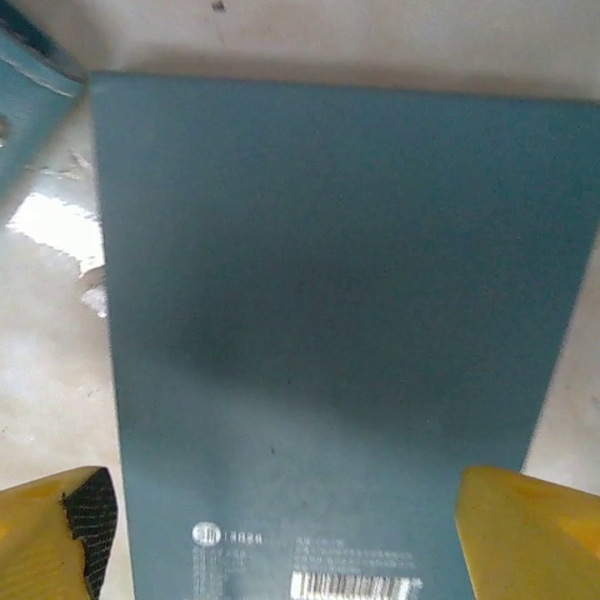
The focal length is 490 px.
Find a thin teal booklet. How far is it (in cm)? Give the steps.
Pixel: (346, 314)
Endpoints: (110, 336), (557, 356)
Span in pixels = sqrt((557 - 110)^2 + (356 - 336)^2) = 447 px
Physical span ≈ 9.1 cm
Depth = focal length * physical span / span in pixels = 490 * 9.1 / 447 = 10.0 cm
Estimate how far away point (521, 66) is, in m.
0.091
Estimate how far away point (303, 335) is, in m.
0.098
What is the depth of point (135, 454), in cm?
11.1
